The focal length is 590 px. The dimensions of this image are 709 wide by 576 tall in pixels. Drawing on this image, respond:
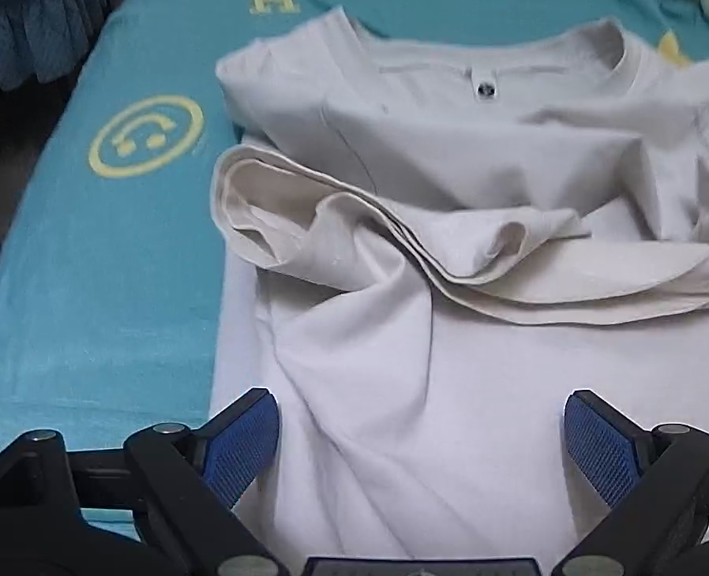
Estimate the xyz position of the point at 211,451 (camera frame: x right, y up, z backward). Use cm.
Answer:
(-2.8, -3.2, -11.0)

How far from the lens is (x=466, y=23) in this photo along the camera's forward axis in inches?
16.60

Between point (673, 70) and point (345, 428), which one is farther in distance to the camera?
point (673, 70)

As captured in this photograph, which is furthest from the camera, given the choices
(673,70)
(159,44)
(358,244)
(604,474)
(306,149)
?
(159,44)

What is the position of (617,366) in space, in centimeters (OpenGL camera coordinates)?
(8.5, -2.7, -17.9)

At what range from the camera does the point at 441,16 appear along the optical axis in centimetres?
43.0

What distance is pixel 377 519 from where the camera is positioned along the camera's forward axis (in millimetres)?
150

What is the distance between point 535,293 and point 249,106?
0.497ft

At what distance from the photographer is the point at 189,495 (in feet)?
0.27

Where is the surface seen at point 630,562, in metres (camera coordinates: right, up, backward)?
(0.032, -0.034, -0.060)

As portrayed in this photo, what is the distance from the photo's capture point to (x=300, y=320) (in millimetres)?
178

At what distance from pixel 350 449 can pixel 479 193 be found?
10.1 centimetres

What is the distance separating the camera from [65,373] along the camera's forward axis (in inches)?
8.92

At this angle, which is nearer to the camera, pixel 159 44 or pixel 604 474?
pixel 604 474

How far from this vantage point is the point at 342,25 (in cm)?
33.3

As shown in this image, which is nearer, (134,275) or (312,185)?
(312,185)

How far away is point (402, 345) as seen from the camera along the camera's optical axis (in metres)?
0.18

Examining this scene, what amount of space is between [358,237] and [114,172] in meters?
0.20

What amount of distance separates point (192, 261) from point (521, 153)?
0.497 feet

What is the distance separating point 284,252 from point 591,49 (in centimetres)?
28.7

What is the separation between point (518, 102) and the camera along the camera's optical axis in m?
0.33

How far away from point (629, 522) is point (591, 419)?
5.7cm

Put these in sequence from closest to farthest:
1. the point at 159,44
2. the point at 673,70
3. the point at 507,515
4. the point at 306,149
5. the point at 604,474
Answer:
1. the point at 604,474
2. the point at 507,515
3. the point at 306,149
4. the point at 673,70
5. the point at 159,44
